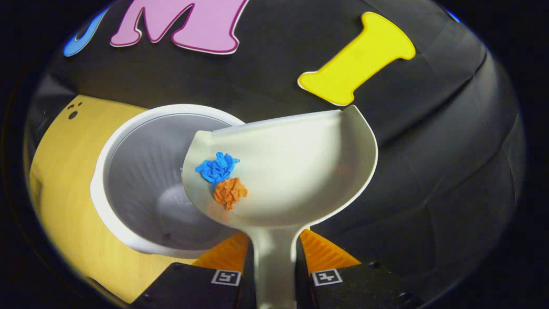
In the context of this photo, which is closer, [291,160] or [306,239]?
[306,239]

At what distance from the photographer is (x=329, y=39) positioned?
0.229 m

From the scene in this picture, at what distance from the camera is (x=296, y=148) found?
17.4 cm

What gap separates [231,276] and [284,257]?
0.138ft

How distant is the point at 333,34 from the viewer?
0.219 m

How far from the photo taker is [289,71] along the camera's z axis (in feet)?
1.020

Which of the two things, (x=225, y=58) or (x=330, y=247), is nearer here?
(x=330, y=247)

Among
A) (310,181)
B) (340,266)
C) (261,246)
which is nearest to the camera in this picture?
(340,266)

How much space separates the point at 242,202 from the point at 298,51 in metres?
0.307

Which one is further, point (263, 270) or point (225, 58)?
point (225, 58)

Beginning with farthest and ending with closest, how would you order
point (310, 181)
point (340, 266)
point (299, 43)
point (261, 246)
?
point (299, 43) → point (310, 181) → point (261, 246) → point (340, 266)

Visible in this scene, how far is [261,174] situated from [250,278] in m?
0.116

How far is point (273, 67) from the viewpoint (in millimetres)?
303

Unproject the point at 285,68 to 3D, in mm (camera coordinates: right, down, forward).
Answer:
(22, -201, 303)

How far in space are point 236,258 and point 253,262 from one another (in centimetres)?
1.2

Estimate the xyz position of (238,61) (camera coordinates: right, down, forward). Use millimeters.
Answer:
(-76, -219, 294)

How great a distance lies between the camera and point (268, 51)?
27.0 cm

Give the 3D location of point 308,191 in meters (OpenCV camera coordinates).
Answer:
(0.033, 0.040, 0.155)

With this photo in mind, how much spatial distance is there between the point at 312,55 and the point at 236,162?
271 mm

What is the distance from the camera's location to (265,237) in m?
0.107

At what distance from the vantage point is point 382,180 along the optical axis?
1.509 feet

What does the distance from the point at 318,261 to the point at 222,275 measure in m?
0.056

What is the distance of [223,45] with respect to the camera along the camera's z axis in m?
0.258
